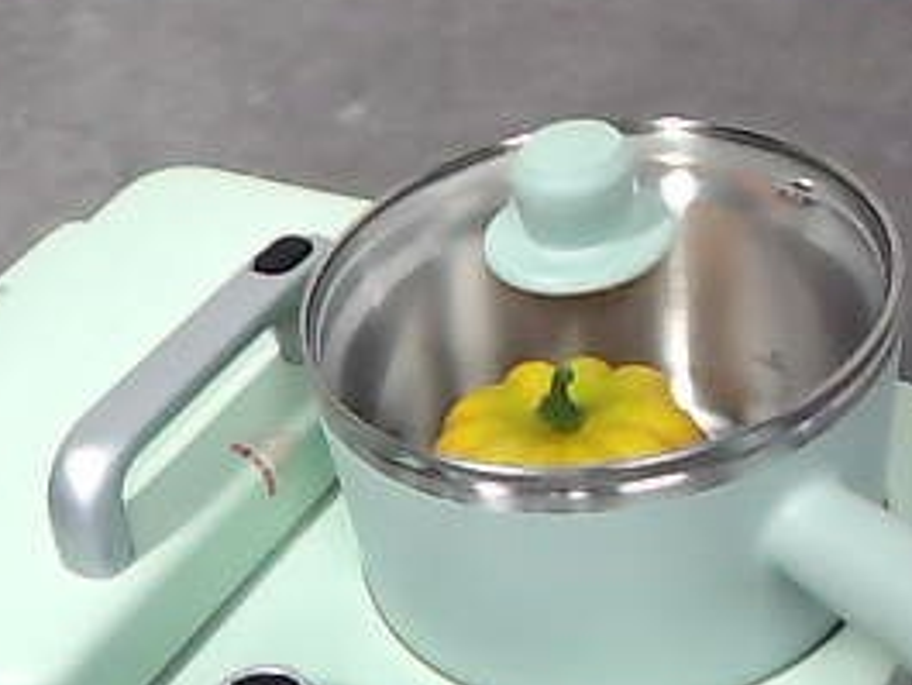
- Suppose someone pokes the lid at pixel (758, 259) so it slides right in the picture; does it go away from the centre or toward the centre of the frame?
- away from the centre
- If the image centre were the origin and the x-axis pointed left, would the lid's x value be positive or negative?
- negative
